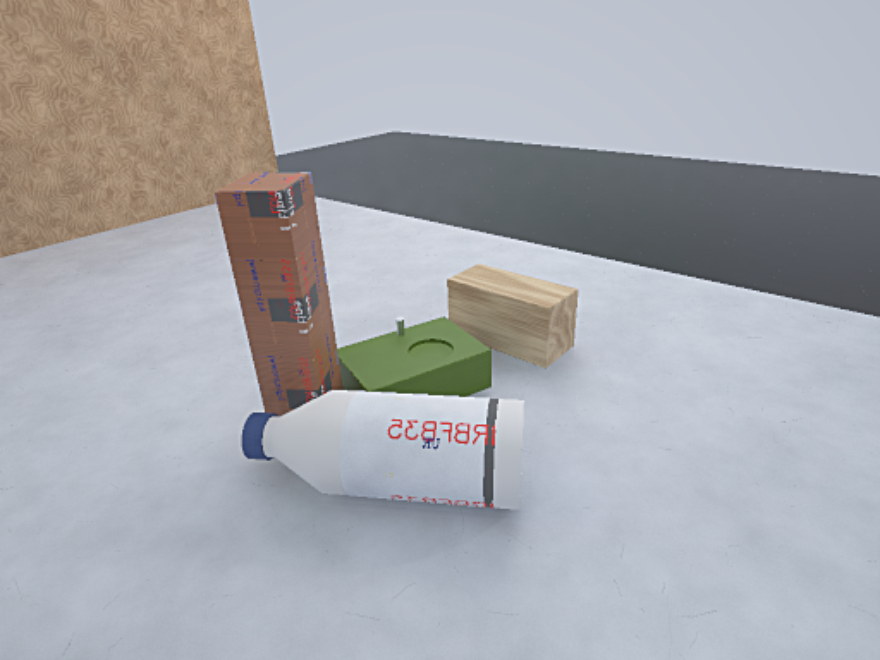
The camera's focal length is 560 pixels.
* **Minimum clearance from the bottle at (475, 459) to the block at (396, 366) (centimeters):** 1.9 centimetres
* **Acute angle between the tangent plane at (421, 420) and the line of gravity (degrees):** 69°
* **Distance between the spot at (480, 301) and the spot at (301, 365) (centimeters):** 18.9 centimetres
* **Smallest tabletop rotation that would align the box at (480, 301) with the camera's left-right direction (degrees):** 40°
